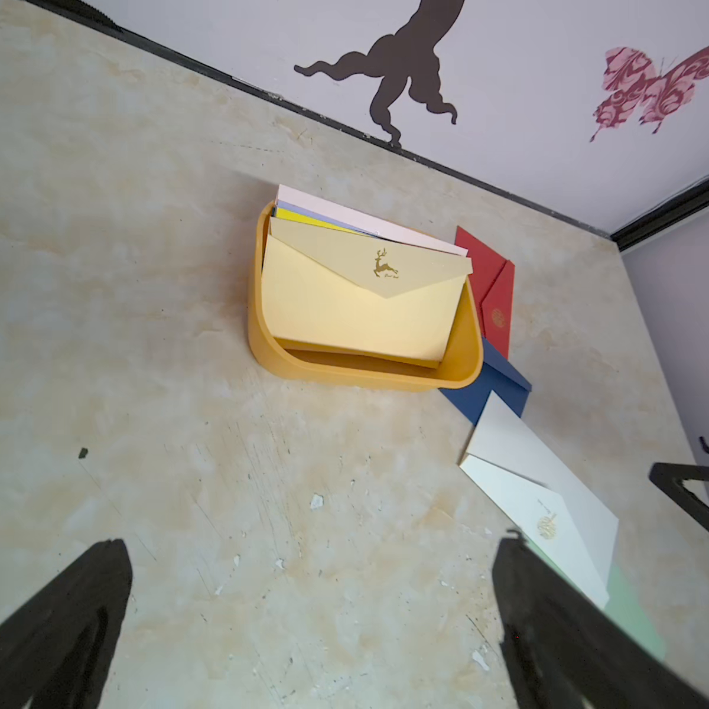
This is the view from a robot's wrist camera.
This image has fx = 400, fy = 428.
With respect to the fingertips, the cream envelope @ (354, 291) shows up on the right side of the frame.
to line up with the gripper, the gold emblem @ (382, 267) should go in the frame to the left.
